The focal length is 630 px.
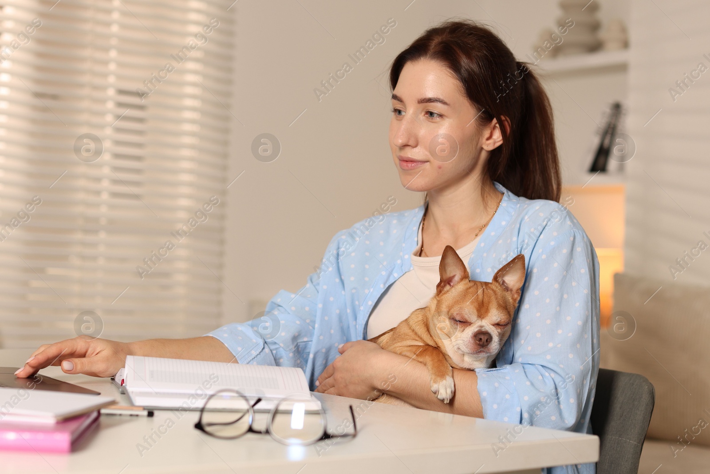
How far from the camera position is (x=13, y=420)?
23.7 inches

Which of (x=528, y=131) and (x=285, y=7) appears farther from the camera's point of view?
(x=285, y=7)

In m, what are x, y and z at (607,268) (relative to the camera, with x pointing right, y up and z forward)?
(1.17, -0.15, 2.92)

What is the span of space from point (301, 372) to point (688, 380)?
58.2 inches

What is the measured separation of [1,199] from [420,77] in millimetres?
1762

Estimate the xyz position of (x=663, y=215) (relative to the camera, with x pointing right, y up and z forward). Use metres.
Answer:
(1.22, 0.09, 2.51)

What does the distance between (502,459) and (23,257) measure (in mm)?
2216

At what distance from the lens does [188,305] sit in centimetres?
271

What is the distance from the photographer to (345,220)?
3182 millimetres

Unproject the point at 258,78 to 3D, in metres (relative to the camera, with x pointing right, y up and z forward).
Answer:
(-0.44, 0.73, 2.90)

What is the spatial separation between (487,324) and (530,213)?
27 centimetres

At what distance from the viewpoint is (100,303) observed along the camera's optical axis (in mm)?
2500

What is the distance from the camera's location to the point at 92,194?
8.27 ft

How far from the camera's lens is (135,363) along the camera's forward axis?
92 centimetres

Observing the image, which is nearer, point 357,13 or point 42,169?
point 42,169

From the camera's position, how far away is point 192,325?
2711 millimetres

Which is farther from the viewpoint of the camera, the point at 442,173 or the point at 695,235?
the point at 695,235

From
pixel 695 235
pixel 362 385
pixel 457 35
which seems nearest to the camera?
pixel 362 385

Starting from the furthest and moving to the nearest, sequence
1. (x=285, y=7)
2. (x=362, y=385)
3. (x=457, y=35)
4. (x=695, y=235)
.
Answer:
(x=285, y=7) → (x=695, y=235) → (x=457, y=35) → (x=362, y=385)

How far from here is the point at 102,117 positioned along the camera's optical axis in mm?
2543

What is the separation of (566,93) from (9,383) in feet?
9.64

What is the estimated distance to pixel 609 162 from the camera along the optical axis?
289 cm

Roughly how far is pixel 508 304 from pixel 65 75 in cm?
212
